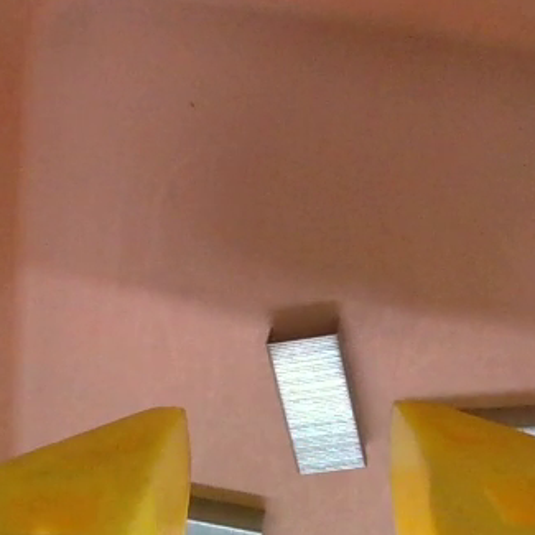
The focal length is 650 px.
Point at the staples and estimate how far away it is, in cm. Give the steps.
Location: (315, 402)
Opposite edges: (283, 412), (349, 398)
Span in pixels = √((349 − 283)² + (412 − 398)²) = 67 px
Physical span ≈ 1.2 cm
Depth = focal length × physical span / span in pixels = 650 × 1.2 / 67 = 11.6 cm
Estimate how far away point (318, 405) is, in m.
0.117
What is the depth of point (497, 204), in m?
0.106
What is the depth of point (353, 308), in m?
0.114
